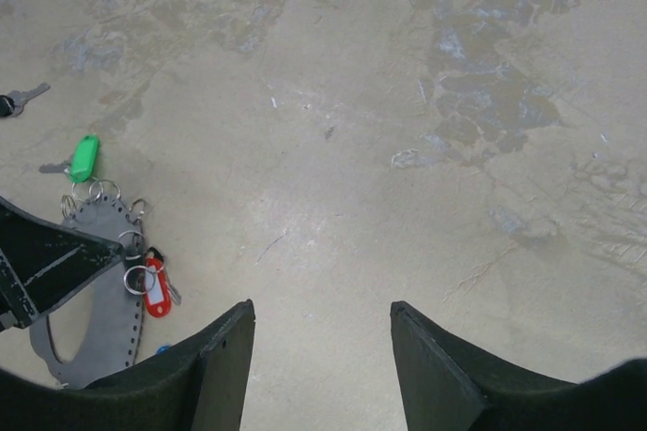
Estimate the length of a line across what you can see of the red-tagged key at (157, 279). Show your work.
True span ≈ 4.6 cm
Opposite edges: (157, 259), (157, 316)
Span in the image = 316 - 259 = 57 px
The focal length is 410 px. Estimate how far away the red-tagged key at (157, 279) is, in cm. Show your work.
Distance from the camera = focal length × true span / span in the image = 410 × 4.6 / 57 = 33.1 cm
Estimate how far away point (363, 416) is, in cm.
28.4
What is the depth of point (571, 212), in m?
0.267
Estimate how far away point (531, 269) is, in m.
0.269
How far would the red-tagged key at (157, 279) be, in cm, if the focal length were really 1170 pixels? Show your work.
Distance from the camera = focal length × true span / span in the image = 1170 × 4.6 / 57 = 94.4 cm
